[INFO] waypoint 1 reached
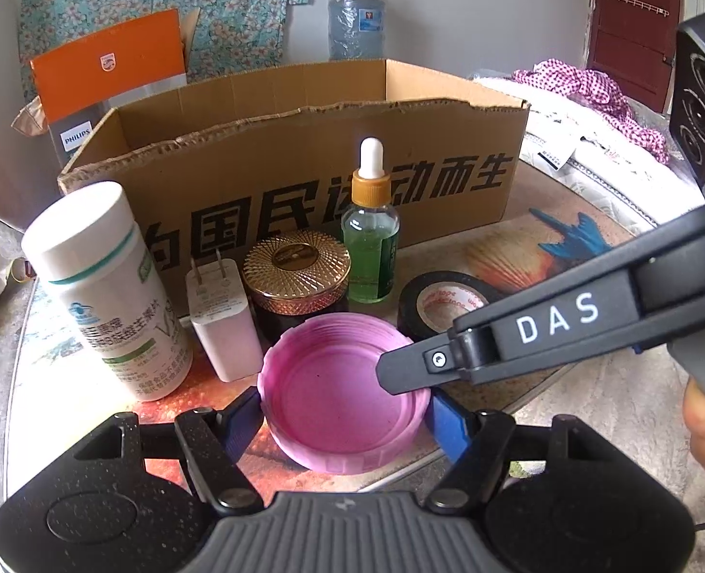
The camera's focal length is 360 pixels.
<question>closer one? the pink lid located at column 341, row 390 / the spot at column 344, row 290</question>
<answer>pink lid located at column 341, row 390</answer>
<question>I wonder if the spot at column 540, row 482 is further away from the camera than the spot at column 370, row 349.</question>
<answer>no</answer>
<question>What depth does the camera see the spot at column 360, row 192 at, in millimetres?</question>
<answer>186</answer>
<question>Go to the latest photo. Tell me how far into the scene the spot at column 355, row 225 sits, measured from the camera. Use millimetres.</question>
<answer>198</answer>
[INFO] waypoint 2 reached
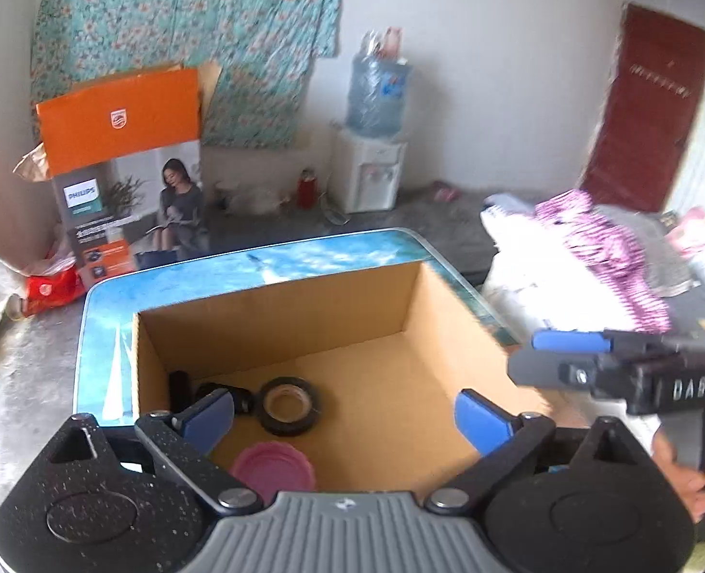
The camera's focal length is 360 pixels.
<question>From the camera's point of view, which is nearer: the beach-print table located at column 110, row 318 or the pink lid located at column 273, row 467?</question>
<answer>pink lid</answer>
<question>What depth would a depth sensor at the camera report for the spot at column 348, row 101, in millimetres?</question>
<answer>1572</answer>
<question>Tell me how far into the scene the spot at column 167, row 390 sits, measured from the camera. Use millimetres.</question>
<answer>335</answer>
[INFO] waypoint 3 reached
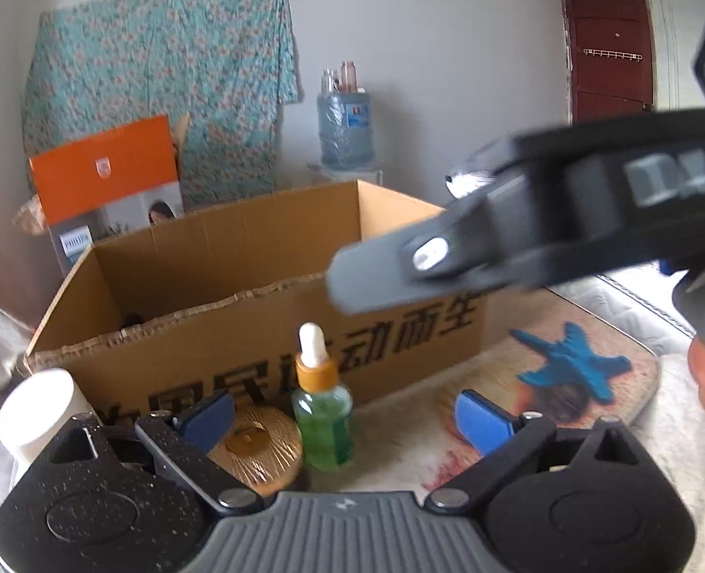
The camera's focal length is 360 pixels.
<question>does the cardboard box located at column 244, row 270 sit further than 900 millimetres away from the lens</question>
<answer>no</answer>
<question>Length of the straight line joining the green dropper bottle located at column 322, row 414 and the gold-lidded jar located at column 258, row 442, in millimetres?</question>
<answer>39</answer>
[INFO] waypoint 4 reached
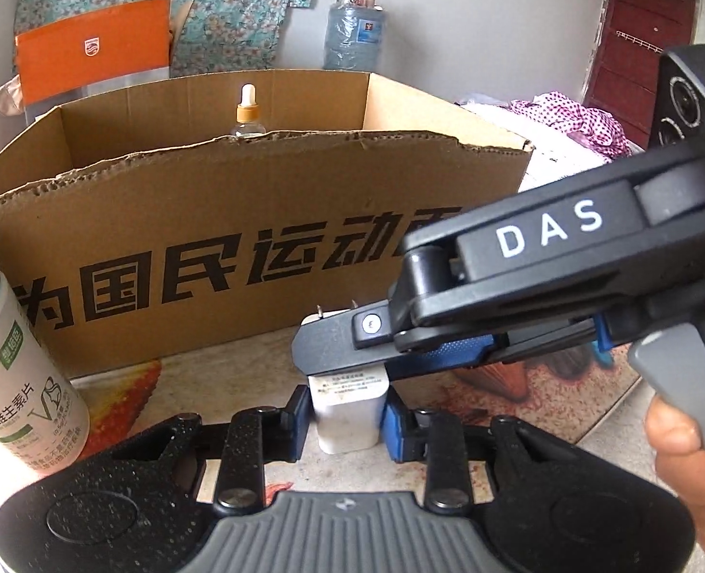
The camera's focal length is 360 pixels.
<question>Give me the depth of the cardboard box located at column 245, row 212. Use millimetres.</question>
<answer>144</answer>
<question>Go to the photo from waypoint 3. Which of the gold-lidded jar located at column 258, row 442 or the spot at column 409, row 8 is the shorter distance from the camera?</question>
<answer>gold-lidded jar located at column 258, row 442</answer>
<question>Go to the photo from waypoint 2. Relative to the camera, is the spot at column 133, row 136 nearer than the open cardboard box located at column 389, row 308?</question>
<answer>no</answer>
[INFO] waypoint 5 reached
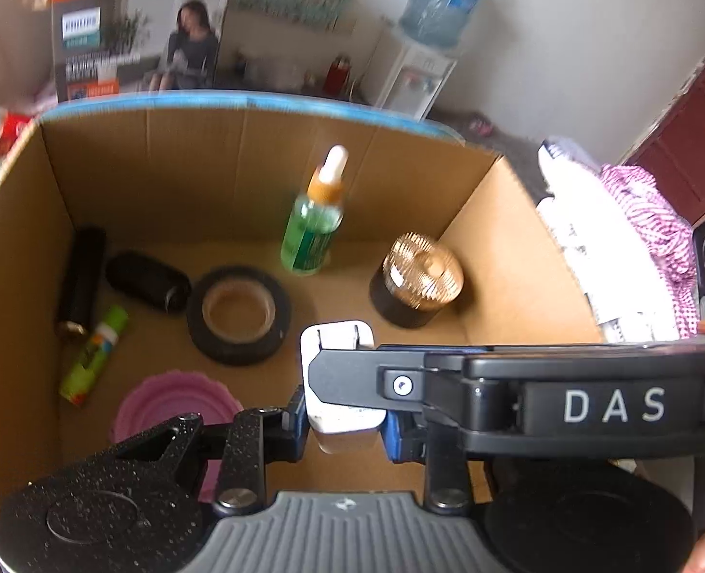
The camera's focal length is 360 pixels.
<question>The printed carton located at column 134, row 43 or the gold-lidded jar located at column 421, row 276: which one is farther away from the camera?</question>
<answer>printed carton</answer>
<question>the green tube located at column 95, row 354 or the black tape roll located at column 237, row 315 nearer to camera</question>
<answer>green tube</answer>
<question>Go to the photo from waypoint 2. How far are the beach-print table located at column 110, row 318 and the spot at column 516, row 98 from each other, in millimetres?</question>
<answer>2418</answer>
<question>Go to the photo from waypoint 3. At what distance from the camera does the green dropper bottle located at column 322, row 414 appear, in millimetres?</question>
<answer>186</answer>
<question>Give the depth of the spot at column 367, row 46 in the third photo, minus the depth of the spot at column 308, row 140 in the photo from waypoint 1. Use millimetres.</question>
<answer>1473</answer>
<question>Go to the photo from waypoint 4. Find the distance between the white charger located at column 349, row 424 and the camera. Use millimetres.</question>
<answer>130</answer>
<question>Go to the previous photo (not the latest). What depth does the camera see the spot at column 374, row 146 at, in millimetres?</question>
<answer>149</answer>
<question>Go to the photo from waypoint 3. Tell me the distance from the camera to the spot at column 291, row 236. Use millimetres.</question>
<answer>413</answer>
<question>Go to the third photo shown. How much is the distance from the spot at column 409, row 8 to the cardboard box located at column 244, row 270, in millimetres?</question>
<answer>2094</answer>
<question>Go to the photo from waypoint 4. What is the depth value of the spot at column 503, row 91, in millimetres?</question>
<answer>2031</answer>
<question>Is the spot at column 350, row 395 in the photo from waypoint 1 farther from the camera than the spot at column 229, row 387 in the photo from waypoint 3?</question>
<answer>no</answer>
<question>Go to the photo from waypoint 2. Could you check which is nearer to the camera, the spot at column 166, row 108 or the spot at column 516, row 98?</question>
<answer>spot at column 166, row 108</answer>
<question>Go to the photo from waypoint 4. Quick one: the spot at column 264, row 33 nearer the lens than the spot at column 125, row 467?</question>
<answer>no</answer>
